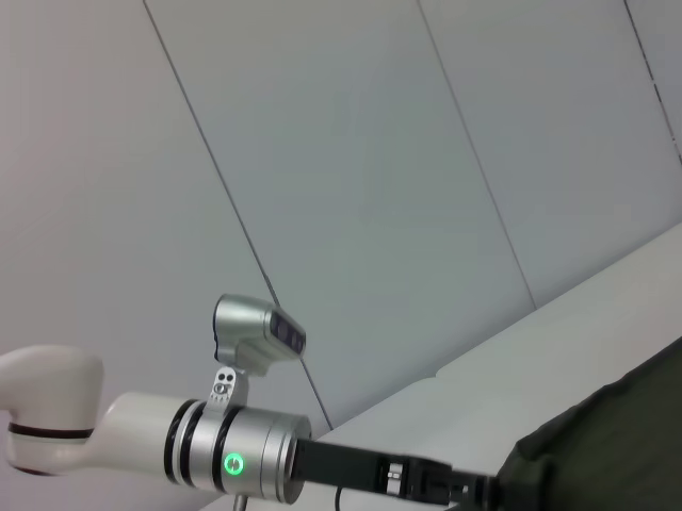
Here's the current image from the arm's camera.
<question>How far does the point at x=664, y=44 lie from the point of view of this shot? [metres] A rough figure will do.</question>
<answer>Approx. 1.07 m</answer>
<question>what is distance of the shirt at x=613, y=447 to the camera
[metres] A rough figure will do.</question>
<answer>Approx. 0.54 m</answer>
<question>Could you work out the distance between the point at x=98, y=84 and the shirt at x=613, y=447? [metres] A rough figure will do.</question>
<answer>Approx. 0.70 m</answer>
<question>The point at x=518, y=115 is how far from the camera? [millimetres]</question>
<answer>Approx. 1023 mm</answer>
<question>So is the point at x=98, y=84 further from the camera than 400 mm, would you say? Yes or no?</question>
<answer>Yes</answer>
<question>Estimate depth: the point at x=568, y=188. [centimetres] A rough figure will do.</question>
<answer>Approx. 106 cm</answer>
